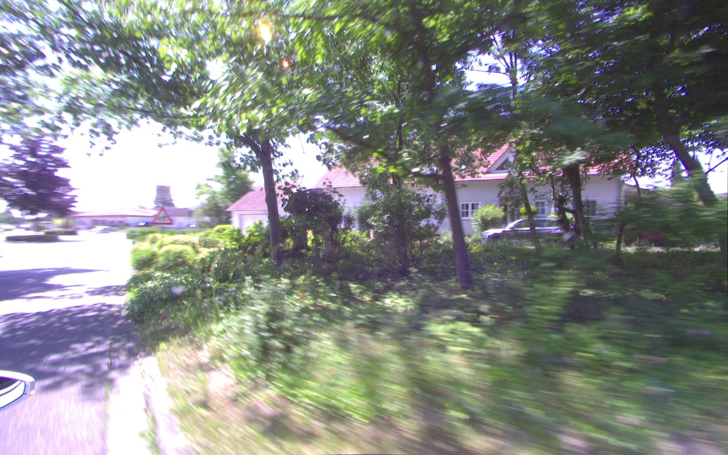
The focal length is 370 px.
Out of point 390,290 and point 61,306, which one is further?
point 61,306

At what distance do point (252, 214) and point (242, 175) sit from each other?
545 cm

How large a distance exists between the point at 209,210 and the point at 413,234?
30370 mm

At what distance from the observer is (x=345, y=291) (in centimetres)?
622

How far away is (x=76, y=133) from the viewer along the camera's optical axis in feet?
35.9

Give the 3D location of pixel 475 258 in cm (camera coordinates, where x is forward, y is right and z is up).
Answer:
(1186, 354, -73)

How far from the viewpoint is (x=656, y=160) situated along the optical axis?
35.4ft

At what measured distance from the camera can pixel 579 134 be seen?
391 centimetres

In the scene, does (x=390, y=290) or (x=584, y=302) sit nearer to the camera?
(x=584, y=302)

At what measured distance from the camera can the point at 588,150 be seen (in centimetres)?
655

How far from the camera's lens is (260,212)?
3144cm

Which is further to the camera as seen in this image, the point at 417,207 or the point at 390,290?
the point at 417,207

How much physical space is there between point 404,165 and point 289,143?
1.76m

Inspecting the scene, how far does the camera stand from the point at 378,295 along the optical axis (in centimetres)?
646

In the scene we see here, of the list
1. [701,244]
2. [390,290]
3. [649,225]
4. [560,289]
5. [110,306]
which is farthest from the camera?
[110,306]

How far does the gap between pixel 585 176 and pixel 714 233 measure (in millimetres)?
5517

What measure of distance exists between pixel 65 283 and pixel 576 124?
1222cm

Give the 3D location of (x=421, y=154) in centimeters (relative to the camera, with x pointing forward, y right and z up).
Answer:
(1665, 255, 342)

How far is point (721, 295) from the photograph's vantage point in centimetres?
644

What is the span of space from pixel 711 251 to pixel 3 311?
11029 millimetres

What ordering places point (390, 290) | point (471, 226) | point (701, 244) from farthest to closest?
point (471, 226) → point (390, 290) → point (701, 244)

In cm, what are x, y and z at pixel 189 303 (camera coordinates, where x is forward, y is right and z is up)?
(628, -296, -112)

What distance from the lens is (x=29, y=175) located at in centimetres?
3425
